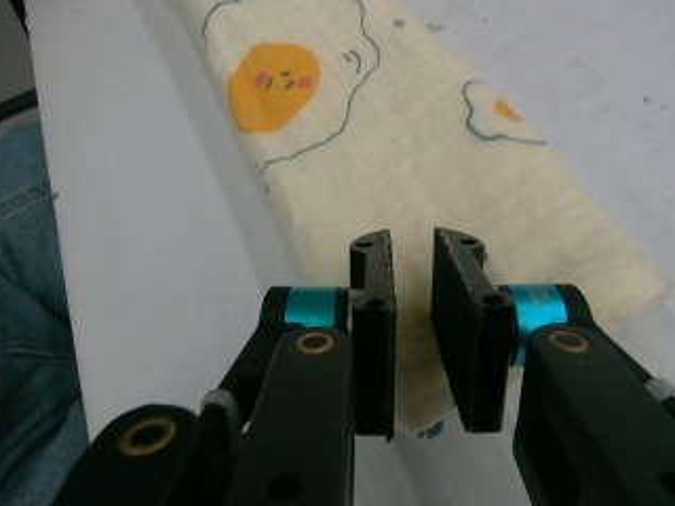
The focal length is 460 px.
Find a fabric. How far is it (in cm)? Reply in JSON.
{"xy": [389, 142], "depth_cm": 14.9}
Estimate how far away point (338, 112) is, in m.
0.16
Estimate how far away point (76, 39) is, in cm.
23.0
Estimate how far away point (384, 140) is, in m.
0.15
